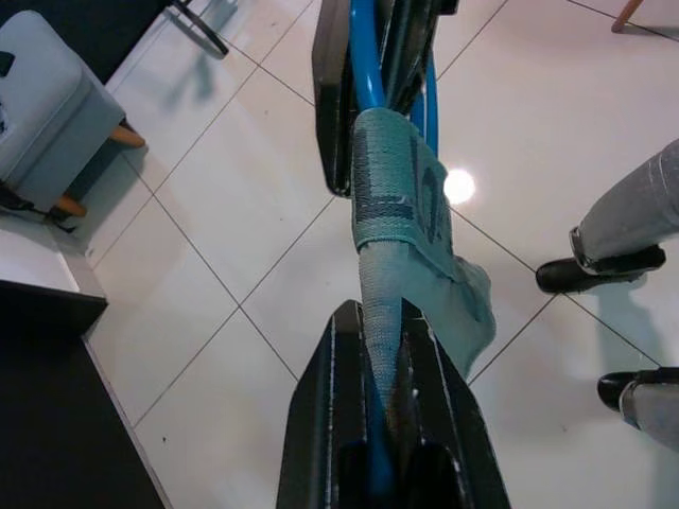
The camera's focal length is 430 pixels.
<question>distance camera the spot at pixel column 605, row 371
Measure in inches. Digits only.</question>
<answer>30.8</answer>
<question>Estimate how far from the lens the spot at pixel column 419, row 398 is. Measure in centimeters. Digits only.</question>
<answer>7.1</answer>
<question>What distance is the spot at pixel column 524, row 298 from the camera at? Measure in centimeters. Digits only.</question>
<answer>87.8</answer>
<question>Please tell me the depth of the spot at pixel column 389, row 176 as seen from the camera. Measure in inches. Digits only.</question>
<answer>4.2</answer>
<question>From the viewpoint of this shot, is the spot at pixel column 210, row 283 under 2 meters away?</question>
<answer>Yep</answer>
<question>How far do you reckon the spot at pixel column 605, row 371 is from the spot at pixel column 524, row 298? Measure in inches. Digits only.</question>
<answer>7.5</answer>
